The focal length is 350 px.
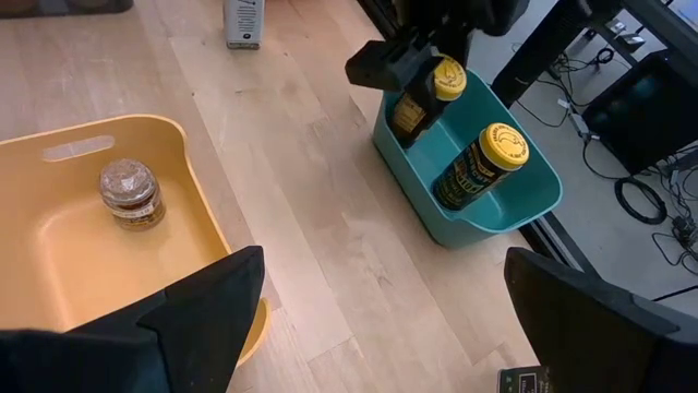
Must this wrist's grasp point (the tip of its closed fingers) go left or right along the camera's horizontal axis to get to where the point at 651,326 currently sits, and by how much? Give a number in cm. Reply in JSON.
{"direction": "right", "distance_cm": 4.1}

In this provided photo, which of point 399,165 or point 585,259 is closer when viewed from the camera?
point 399,165

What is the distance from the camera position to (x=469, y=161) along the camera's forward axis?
362 millimetres

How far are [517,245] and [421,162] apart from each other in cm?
15.3

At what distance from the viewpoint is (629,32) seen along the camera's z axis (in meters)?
2.39

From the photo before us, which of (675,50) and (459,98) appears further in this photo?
(675,50)

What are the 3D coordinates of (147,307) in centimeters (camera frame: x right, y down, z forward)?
(-3.8, 2.1, 6.6)

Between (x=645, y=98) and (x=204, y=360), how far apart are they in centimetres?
250.2

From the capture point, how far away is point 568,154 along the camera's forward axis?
1.95 m

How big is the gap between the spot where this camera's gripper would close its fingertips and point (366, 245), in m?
0.26

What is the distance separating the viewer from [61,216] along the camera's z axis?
0.29 metres

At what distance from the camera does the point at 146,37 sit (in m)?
0.41

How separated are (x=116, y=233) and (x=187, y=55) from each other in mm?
232

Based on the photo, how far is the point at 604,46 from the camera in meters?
2.73

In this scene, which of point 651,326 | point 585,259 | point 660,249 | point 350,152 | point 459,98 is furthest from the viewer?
point 660,249

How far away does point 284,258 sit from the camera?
33.5 cm

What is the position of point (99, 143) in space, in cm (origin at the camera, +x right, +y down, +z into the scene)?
(-19.4, -4.2, 27.1)

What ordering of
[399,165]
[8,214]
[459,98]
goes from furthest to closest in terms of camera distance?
[459,98] → [399,165] → [8,214]

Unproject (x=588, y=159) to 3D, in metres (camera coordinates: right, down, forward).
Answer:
(1.337, -0.216, 1.983)

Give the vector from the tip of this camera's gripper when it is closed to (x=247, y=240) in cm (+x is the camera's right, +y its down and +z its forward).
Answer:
(-10.9, 2.1, 22.4)

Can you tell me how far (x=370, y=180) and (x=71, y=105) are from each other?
0.31m

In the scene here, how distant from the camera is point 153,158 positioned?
30.3 centimetres

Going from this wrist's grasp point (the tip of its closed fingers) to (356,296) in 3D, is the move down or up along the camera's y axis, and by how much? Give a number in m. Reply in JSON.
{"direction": "down", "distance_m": 0.075}

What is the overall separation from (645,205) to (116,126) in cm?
243.2

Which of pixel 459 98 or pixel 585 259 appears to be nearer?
pixel 459 98

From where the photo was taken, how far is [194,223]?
321 millimetres

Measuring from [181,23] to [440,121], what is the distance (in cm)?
35.4
